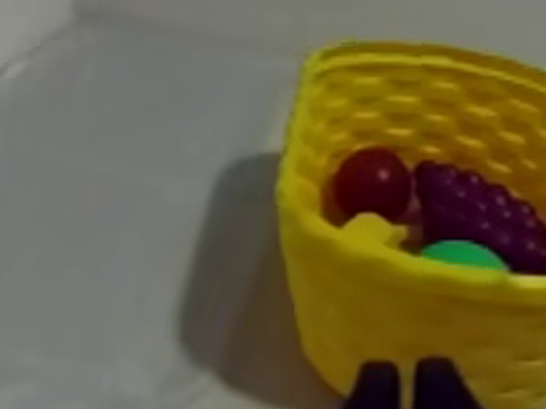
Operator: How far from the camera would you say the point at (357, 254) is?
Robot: Around 309 millimetres.
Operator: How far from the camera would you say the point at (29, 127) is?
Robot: Around 589 millimetres.
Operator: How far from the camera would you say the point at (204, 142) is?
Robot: Around 581 millimetres.
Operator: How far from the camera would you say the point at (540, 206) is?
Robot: Around 483 millimetres.
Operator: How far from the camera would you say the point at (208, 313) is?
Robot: Around 429 millimetres.
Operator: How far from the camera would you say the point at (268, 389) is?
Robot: Around 384 millimetres.
